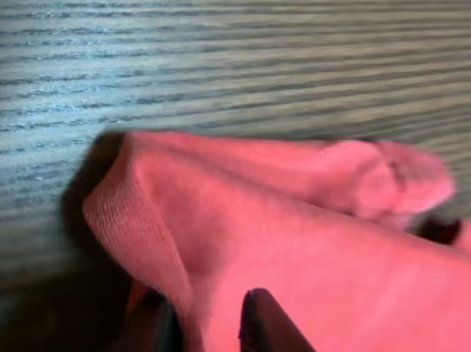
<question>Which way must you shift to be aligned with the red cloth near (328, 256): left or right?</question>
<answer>Compared with the jaws, the red cloth near (328, 256) is off to the right.</answer>
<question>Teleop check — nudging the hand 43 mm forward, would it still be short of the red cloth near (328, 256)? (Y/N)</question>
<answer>N</answer>
